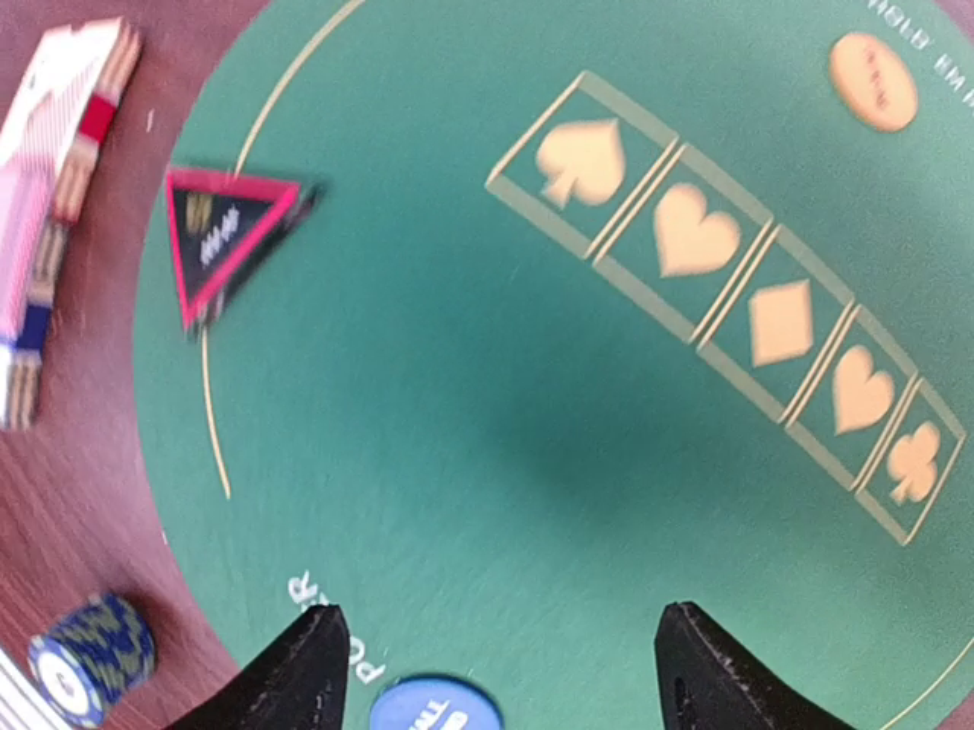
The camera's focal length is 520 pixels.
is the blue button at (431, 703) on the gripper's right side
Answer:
nope
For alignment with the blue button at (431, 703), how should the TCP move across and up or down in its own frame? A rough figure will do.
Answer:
0.02 m left; 0.09 m down
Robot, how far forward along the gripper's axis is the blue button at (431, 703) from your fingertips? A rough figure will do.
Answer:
0.03 m
